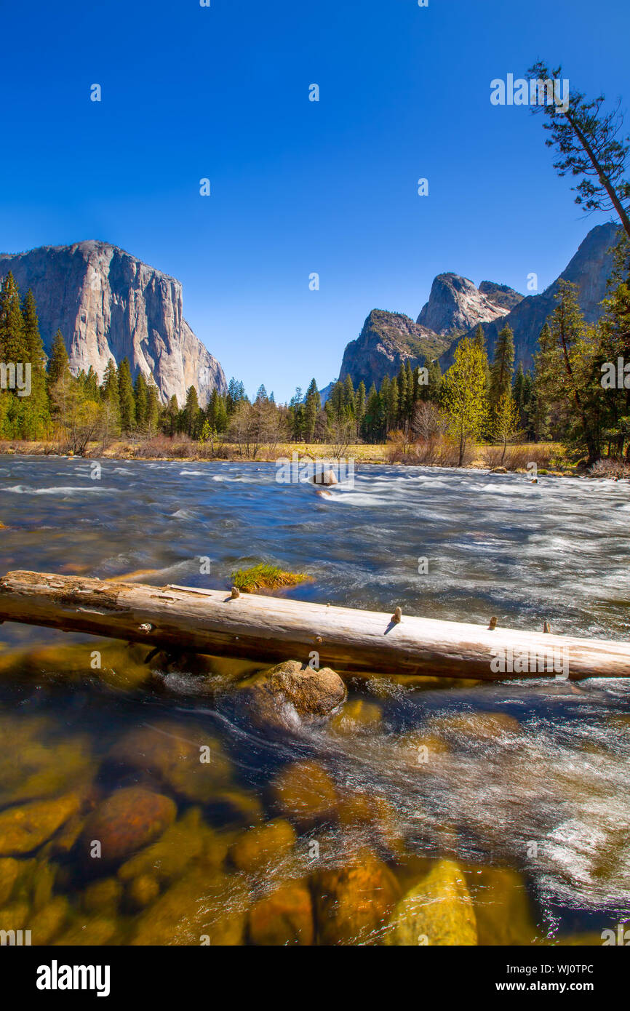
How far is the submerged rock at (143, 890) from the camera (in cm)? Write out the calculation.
Endpoints: (143, 874), (143, 909)
Actual size ~ 19.4 cm
Size in the image = 909 - 874 = 35 px
Focal length ~ 410 px
Distance from the camera = focal length * actual size / size in the image = 410 * 19.4 / 35 = 227.3 cm
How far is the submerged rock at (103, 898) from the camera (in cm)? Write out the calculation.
Endpoints: (81, 895), (121, 895)
Actual size ~ 21.6 cm
Size in the image = 121 - 81 = 40 px
Distance from the camera = focal length * actual size / size in the image = 410 * 21.6 / 40 = 221.4 cm
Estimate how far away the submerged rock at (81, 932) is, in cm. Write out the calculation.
Endpoints: (54, 940), (114, 939)
Actual size ~ 30.0 cm
Size in the image = sqrt((114 - 54)**2 + (940 - 939)**2) = 60 px
Distance from the camera = focal length * actual size / size in the image = 410 * 30.0 / 60 = 205.0 cm
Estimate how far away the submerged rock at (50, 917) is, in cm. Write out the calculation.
Endpoints: (65, 899), (27, 941)
Actual size ~ 29.4 cm
Size in the image = sqrt((65 - 27)**2 + (941 - 899)**2) = 57 px
Distance from the camera = focal length * actual size / size in the image = 410 * 29.4 / 57 = 211.5 cm
